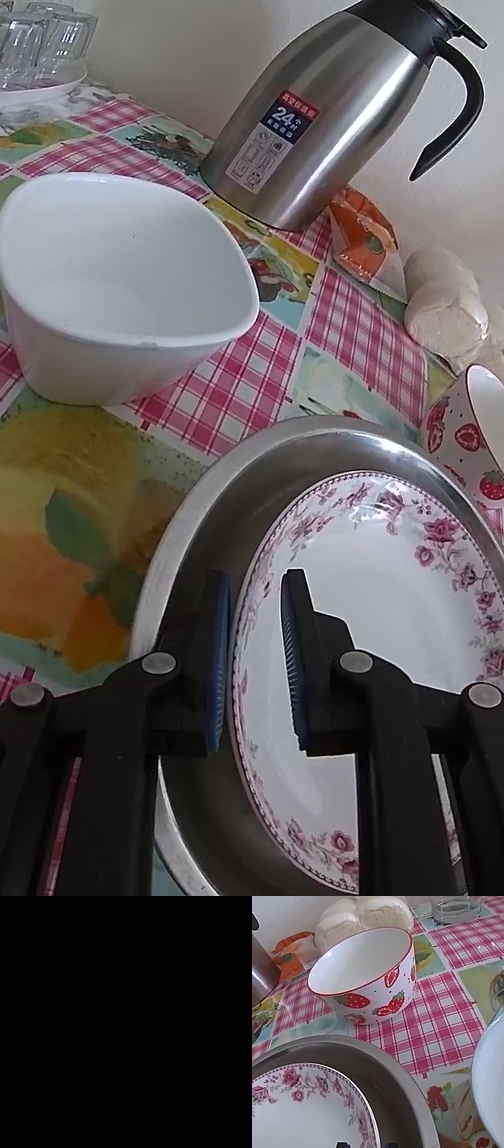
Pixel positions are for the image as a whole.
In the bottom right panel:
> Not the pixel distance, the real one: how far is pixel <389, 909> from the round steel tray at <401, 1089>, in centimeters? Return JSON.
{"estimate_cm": 29.2}
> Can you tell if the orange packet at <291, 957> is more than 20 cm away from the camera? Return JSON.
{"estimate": true}
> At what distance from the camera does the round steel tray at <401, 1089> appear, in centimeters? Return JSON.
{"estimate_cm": 13.3}
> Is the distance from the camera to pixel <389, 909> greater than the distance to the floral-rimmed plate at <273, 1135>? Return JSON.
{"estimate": true}
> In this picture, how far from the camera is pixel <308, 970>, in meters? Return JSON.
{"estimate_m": 0.427}
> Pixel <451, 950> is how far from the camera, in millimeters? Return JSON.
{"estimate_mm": 311}
